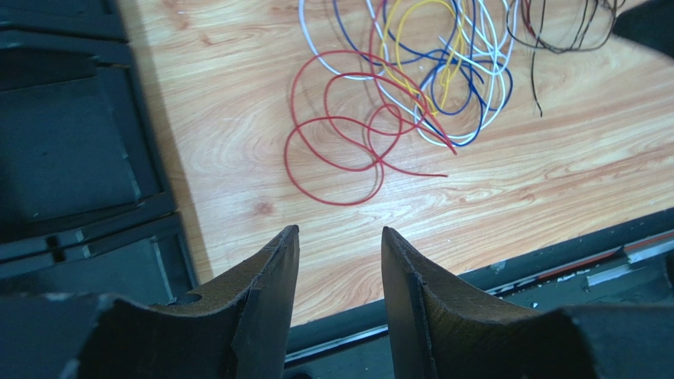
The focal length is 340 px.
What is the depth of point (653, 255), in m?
0.38
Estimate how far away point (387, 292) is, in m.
0.12
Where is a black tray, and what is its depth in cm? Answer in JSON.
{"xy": [85, 188], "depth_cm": 26.5}
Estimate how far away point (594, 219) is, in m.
0.36
